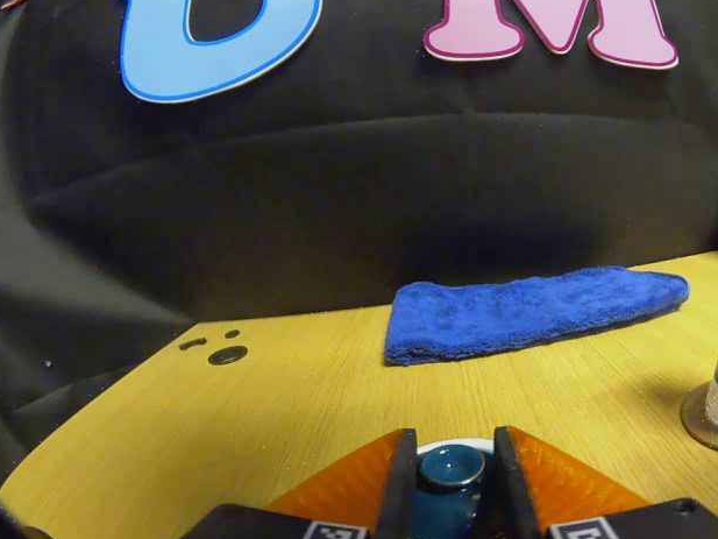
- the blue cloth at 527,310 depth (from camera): 37.0 cm
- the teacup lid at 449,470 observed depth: 11.8 cm
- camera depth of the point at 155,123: 39.5 cm
